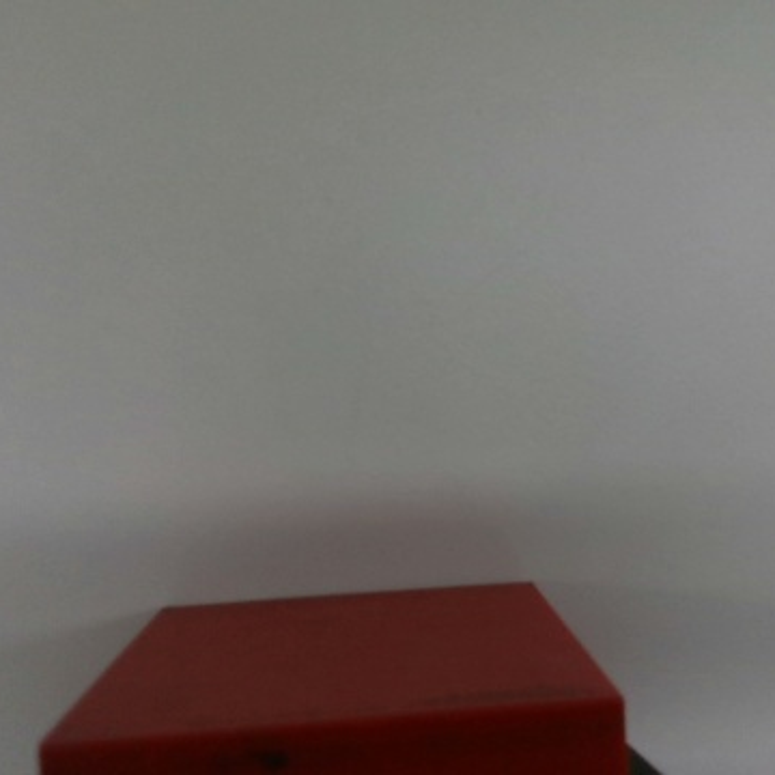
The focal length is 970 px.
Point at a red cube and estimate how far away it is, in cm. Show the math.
Pixel: (420, 681)
Opposite edges: (100, 679), (606, 679)
Apparent size = 606 - 100 = 506 px
True size ≈ 5.5 cm
Distance from the camera = focal length · true size / apparent size = 970 · 5.5 / 506 = 10.5 cm
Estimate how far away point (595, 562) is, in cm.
13.3
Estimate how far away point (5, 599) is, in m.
0.135
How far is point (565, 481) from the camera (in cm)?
13.2
